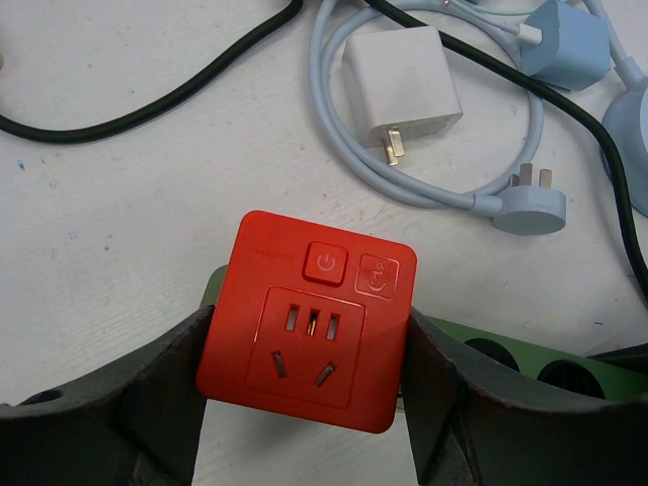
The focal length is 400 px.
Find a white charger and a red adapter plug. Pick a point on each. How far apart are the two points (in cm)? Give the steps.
White charger: pixel (401, 90), depth: about 21.3 cm
Red adapter plug: pixel (309, 328), depth: about 12.0 cm
Offset in the image plane: about 11.8 cm
Depth offset = 21.3 - 12.0 = 9.3 cm
Distance = sqrt(offset in the image plane^2 + depth offset^2) = sqrt(11.8^2 + 9.3^2) = 15.0 cm
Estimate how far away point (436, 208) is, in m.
0.229
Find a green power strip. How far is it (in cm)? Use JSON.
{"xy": [581, 375], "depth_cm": 19.1}
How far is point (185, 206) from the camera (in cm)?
21.3
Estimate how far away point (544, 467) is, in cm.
5.4
